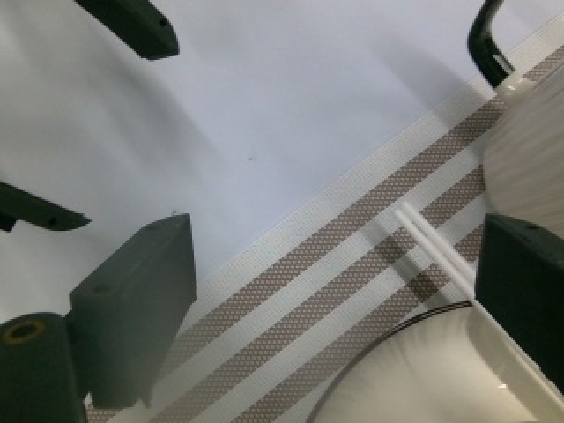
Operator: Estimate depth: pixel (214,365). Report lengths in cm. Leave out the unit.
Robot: 18
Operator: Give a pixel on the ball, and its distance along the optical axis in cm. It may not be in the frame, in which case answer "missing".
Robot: missing
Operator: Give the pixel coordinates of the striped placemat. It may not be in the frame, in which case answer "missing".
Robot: (326,256)
